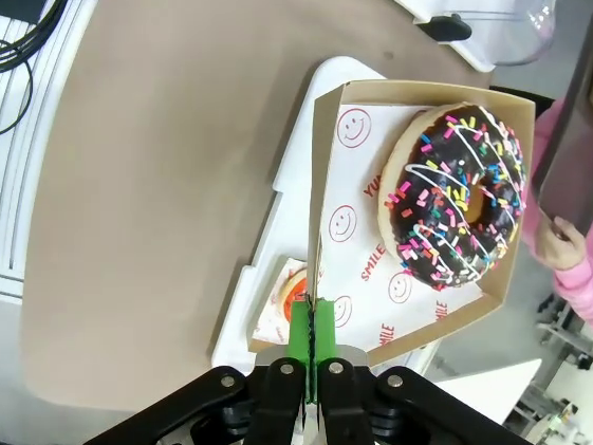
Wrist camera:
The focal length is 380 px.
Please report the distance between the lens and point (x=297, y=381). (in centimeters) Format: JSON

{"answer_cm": 9.7}

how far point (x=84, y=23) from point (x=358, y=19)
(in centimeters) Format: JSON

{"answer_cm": 36.1}

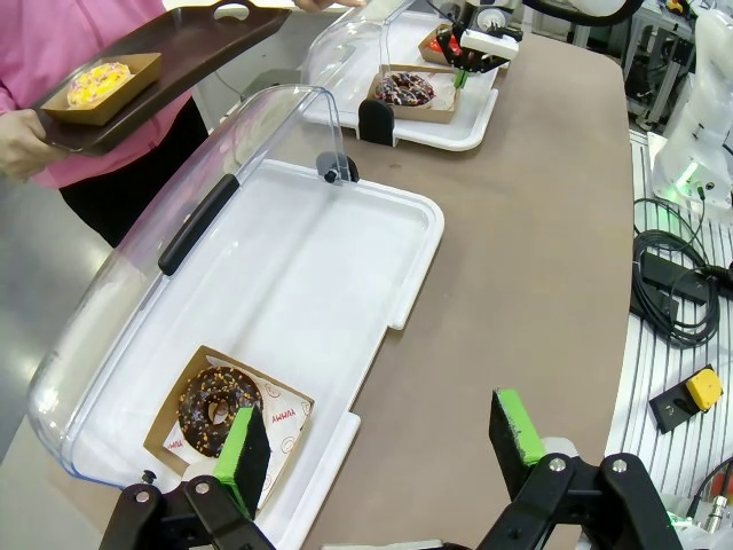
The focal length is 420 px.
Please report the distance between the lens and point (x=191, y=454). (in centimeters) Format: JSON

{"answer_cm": 37.9}

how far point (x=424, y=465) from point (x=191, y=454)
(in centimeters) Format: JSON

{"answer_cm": 23.7}

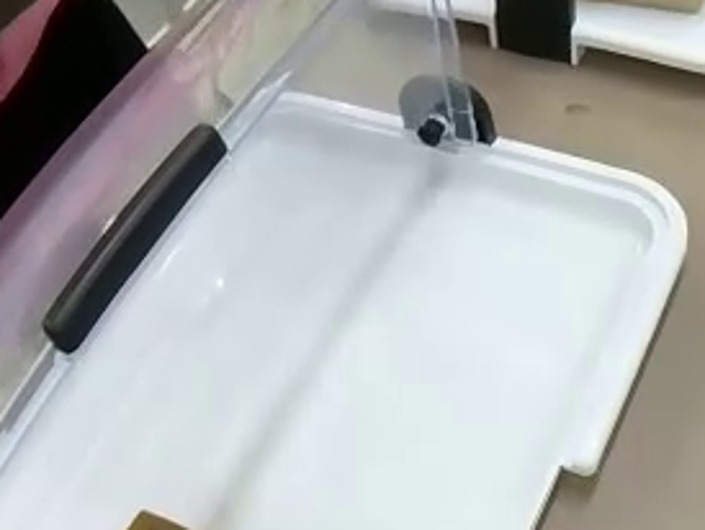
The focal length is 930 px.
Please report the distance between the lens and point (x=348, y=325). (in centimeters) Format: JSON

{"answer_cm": 50.2}

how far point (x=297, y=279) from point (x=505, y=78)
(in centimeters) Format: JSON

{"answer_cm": 20.0}

